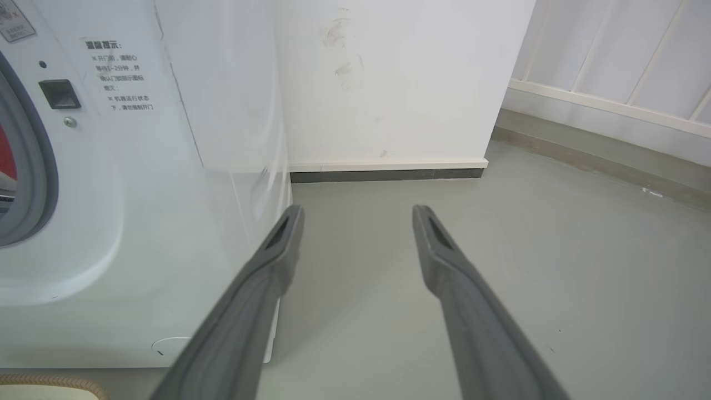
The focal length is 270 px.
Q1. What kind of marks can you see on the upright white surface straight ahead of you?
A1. It has a few faint greyish-brown scuffs or smudges on it.

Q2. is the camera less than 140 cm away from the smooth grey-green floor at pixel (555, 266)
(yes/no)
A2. yes

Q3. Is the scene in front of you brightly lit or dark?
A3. It is brightly lit, with the white surfaces looking pale and clear.

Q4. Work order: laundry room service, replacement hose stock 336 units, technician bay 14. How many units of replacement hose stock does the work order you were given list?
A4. The work order lists 336 units of replacement hose stock.

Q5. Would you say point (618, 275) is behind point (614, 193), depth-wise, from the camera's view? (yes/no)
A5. no

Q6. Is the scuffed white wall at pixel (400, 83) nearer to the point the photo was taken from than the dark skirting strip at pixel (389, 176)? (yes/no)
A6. yes

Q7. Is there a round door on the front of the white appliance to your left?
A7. Yes, part of a round door with a grey rim is visible on it.

